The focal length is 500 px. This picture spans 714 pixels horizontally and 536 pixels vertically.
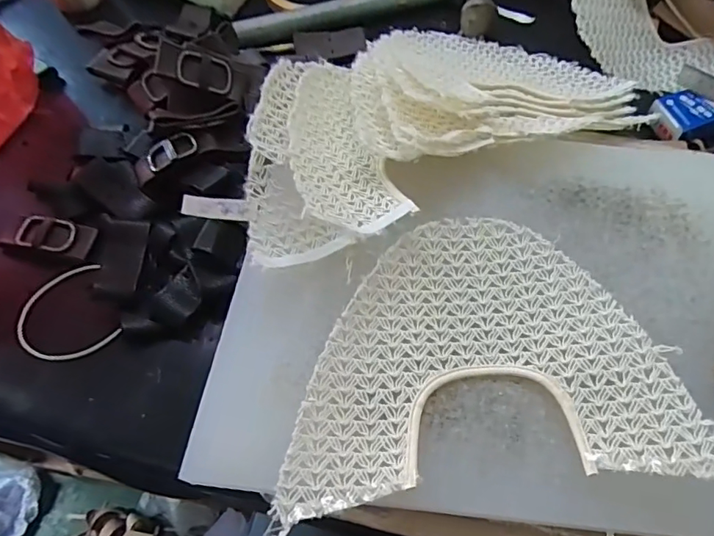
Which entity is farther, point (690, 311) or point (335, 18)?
point (335, 18)

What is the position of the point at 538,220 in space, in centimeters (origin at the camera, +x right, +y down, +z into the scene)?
(12.1, -3.0, 32.4)

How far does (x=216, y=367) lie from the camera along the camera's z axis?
285mm

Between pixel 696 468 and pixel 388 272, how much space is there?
0.19 metres

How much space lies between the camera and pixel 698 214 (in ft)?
1.04

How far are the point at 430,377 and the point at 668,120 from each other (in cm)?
30.8

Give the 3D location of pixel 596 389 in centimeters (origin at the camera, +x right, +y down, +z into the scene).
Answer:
(13.0, 6.5, 25.1)

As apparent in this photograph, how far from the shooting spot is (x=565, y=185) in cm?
33.7

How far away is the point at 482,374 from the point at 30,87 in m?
0.43

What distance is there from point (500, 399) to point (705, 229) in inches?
7.36

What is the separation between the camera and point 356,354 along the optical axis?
10.94 inches

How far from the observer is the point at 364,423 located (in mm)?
260

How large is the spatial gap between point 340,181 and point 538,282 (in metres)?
0.13

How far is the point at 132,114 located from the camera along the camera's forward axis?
0.46 m

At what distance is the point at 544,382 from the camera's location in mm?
259

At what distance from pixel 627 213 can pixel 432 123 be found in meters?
0.14

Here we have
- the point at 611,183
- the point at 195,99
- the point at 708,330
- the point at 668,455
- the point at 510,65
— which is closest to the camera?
the point at 668,455

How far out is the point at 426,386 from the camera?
26.6 centimetres

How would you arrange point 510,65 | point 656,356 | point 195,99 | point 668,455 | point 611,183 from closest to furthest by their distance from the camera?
point 668,455, point 656,356, point 611,183, point 195,99, point 510,65

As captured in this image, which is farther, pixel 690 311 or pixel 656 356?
pixel 690 311

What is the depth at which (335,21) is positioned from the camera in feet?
1.59

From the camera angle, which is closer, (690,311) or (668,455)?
(668,455)

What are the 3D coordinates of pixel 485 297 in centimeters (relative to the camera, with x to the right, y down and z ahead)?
(7.8, 1.8, 29.4)
